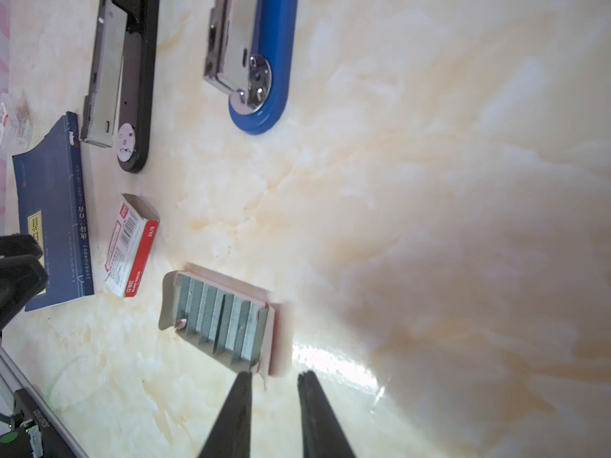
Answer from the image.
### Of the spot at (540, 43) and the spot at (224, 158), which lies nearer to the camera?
The spot at (540, 43).

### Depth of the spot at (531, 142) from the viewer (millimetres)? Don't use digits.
Ninety-eight millimetres.

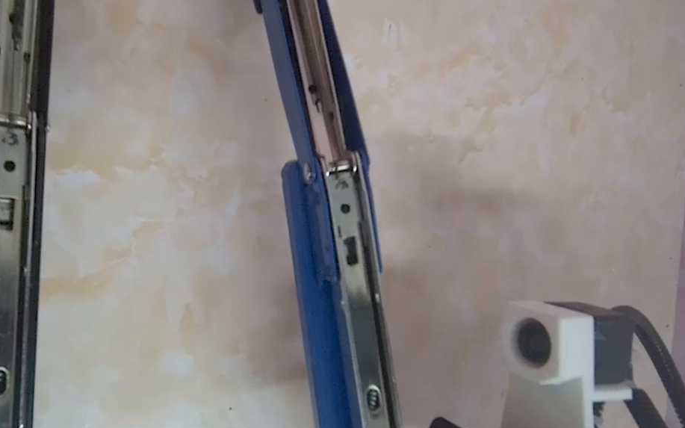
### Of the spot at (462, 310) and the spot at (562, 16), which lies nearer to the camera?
The spot at (462, 310).

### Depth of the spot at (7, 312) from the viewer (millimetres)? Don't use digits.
One hundred fifty-three millimetres.

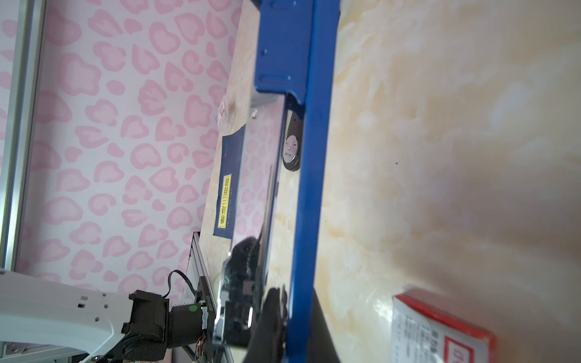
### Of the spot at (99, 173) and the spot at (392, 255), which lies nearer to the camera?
The spot at (392, 255).

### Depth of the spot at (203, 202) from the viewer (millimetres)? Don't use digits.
Six hundred eighty-eight millimetres.

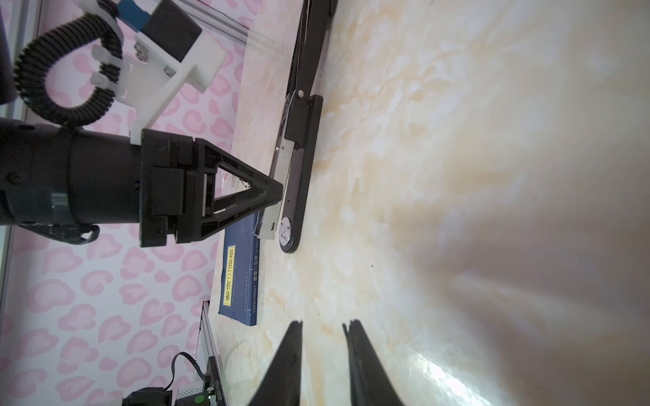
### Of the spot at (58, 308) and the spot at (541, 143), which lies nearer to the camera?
The spot at (541, 143).

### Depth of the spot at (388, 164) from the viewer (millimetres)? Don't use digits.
One hundred forty-four millimetres.

